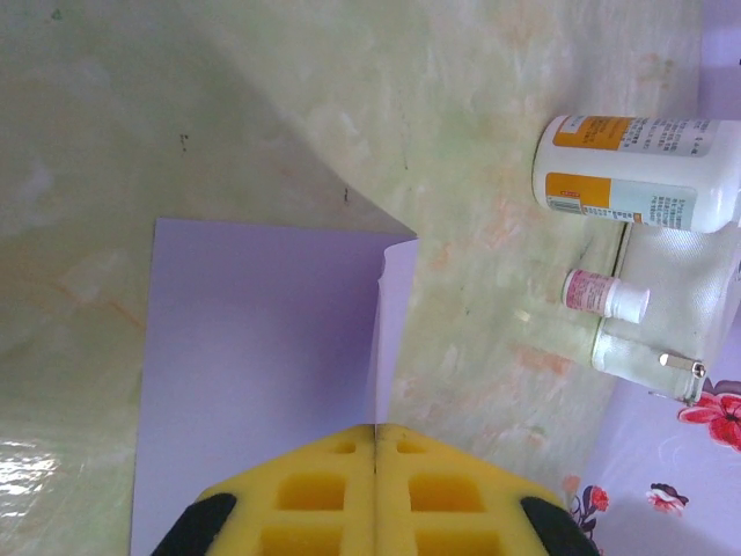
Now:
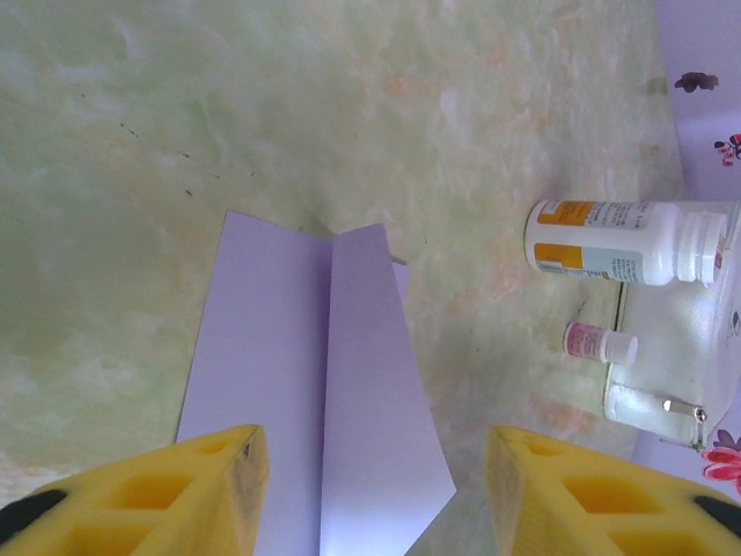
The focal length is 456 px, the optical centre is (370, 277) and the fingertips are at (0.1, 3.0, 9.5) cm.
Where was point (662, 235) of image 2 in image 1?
[728, 166]
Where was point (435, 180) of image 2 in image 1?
[423, 71]
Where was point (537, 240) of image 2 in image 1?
[551, 168]
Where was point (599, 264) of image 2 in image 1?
[632, 203]
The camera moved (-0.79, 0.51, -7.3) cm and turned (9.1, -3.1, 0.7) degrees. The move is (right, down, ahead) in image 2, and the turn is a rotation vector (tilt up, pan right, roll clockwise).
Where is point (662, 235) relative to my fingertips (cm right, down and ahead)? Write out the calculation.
Same point in image 1: (728, 166)
Lens distortion: small
With the camera's turn undone = (728, 166) rotated by (-9.1, 3.1, -0.7) degrees = (758, 233)
Parallax in x = 758 - 662 = 96 px
Pixels from centre = 758 - 370 = 388 px
Depth = (focal length * move right - pixels from centre * move ahead) / parallax = (456 * (-0.79) - 388 * (-7.3)) / 96 = (-360.24 - (-2832.4)) / 96 = 2472.16 / 96 = 25.8 cm
Right of the camera ~ 16.8 cm
Down from the camera ~ -2.4 cm
Offset = (right, down, depth) - fingertips = (16.8, -2.4, 25.8) - (0.1, 3.0, 9.5) = (16.7, -5.4, 16.3) cm
Between the fingers? no
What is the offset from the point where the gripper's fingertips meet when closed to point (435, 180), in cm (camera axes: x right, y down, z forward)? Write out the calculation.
Same point in image 1: (423, 71)
Lens distortion: small
With the camera's turn undone = (423, 71) rotated by (-9.1, 3.1, -0.7) degrees = (443, 151)
Parallax in y = 151 - 180 = -29 px
Pixels from centre = 151 - 277 = -126 px
Depth = (focal length * move down - pixels from centre * move ahead) / parallax = (456 * 0.51 - (-126) * (-7.3)) / (-29) = (232.56 - 919.8) / (-29) = -687.24 / (-29) = 23.7 cm
Right of the camera = (x - centre x) * depth / focal length = (435 - 370) * 23.7 / 456 = 3.4 cm
Down from the camera = (y - centre y) * depth / focal length = (180 - 277) * 23.7 / 456 = -5.0 cm
Offset = (right, down, depth) - fingertips = (3.4, -5.0, 23.7) - (0.1, 3.0, 9.5) = (3.3, -8.0, 14.2) cm
Between the fingers? no
